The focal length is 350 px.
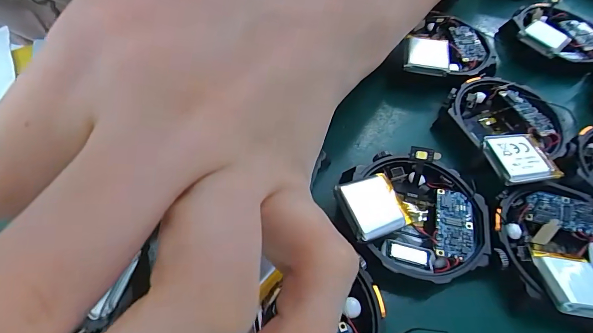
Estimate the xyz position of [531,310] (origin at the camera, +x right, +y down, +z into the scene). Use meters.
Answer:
(0.075, 0.046, 0.112)

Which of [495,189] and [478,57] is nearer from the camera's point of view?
[495,189]

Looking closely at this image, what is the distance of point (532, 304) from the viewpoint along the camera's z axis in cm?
11.1

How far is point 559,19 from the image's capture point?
0.666 feet

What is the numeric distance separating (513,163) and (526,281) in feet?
0.138

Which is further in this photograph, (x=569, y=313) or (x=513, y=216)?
(x=513, y=216)

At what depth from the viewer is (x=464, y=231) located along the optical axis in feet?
0.394

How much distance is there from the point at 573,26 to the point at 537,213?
0.467 feet

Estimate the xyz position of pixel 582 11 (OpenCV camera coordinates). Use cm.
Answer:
(17.7, -9.6, 21.7)

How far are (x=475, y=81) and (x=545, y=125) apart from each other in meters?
0.035

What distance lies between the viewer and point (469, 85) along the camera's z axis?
0.159 metres

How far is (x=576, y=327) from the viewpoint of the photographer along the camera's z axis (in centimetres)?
11.3

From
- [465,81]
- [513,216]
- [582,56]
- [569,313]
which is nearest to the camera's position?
[569,313]

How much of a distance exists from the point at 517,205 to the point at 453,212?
0.026 meters

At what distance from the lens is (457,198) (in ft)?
0.422

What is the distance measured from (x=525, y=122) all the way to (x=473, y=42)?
0.173ft

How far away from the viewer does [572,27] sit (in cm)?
20.2

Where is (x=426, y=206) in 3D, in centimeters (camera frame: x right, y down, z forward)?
(4.8, 1.5, 13.1)

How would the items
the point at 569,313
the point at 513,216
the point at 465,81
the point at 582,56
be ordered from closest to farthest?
the point at 569,313 < the point at 513,216 < the point at 465,81 < the point at 582,56

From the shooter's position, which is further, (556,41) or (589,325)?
(556,41)

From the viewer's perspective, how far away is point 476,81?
0.536 ft

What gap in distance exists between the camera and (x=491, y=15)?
216 mm
